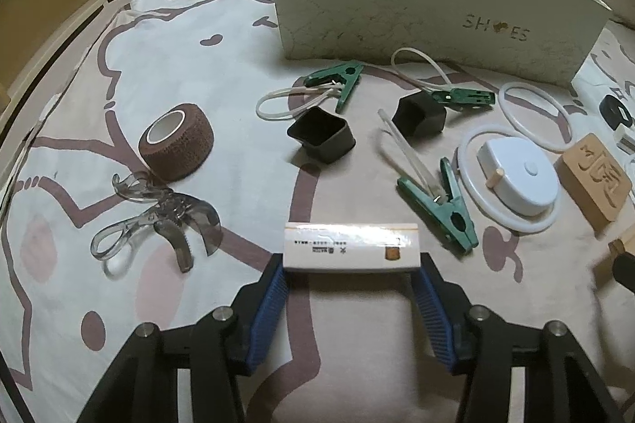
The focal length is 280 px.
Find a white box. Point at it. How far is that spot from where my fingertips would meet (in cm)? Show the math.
Where the fingertips would meet: at (347, 261), depth ≈ 13.1 cm
White box: at (352, 248), depth ≈ 10.5 cm
Ahead = object depth − fingertip depth = 10.5 − 13.1 = -2.6 cm
Right of the fingertips ≈ 0.2 cm
Down from the fingertips ≈ -1.2 cm
Straight-line distance = √(ahead² + right² + down²) = √((-2.6)² + 0.2² + (-1.2)²) = 2.9 cm
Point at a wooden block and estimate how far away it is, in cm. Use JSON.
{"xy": [582, 174], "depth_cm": 14.1}
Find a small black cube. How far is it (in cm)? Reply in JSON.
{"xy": [419, 115], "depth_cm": 14.9}
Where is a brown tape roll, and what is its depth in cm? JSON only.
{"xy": [176, 144], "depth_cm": 12.9}
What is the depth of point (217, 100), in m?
0.18
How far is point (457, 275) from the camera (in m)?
0.12
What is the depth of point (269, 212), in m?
0.14
